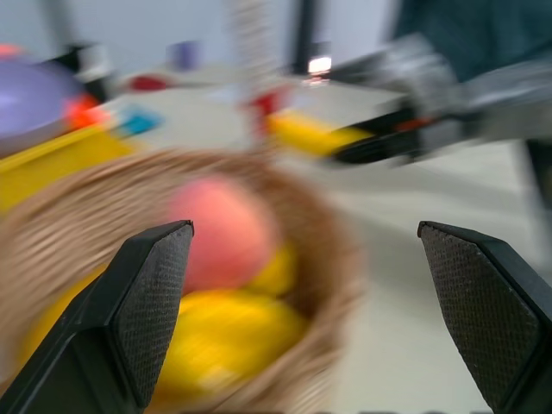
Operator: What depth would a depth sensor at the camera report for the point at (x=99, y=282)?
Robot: 0.066 m
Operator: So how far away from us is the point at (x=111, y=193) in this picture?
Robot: 0.236 m
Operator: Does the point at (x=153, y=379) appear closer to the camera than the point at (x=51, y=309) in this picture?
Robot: Yes
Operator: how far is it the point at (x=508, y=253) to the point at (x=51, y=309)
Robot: 0.226 m
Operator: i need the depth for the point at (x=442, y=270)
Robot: 0.091 m
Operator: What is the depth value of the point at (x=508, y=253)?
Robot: 0.073 m
